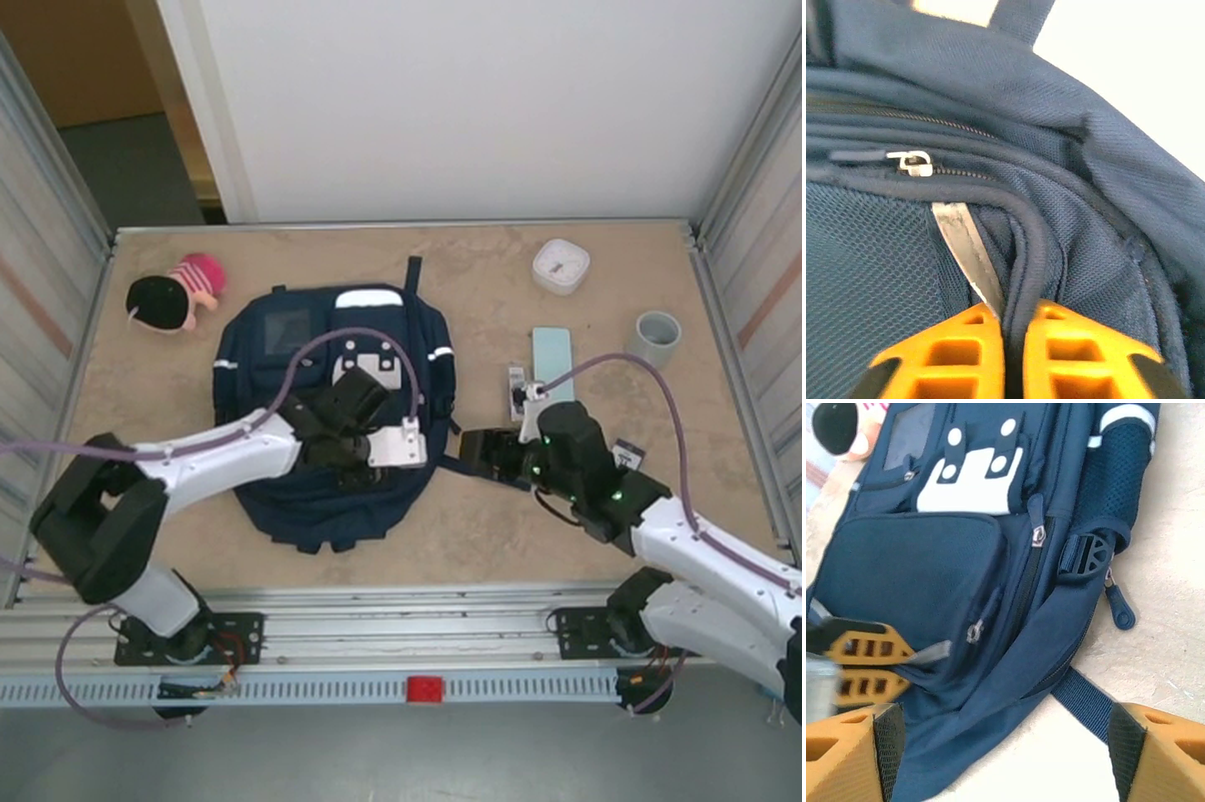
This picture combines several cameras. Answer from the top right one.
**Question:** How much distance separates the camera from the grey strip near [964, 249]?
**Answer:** approx. 8.6 centimeters

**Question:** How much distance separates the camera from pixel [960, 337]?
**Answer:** approx. 7.2 centimeters

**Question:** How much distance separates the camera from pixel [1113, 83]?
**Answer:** approx. 12.8 centimeters

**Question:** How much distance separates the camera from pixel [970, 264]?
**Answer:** approx. 8.4 centimeters

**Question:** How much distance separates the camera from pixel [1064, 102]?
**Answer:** approx. 8.8 centimeters

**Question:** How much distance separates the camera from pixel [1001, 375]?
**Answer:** approx. 5.8 centimeters

